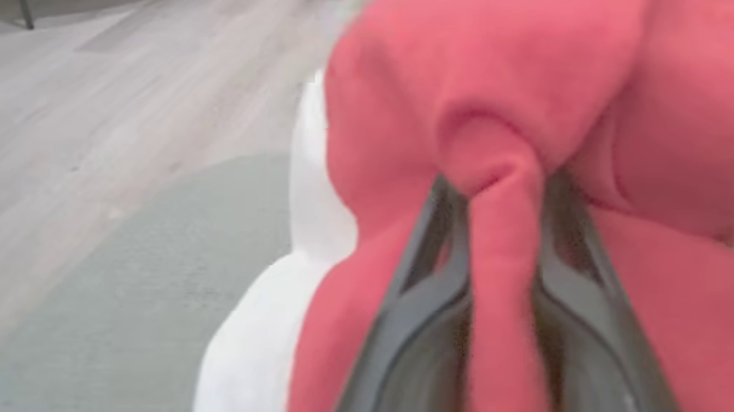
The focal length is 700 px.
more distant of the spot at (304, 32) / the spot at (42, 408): the spot at (304, 32)
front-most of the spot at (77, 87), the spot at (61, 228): the spot at (61, 228)
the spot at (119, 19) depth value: 1.96 meters
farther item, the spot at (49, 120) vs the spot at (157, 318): the spot at (49, 120)
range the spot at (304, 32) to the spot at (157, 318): 1.54 meters
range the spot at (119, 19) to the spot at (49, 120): 0.61 meters
